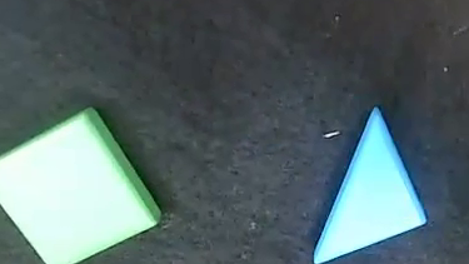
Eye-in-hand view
The green square width?
Answer: 3.7 cm
Depth to the green square, please.
Answer: 15.7 cm
Say the depth of the light blue triangle.
Answer: 15.7 cm
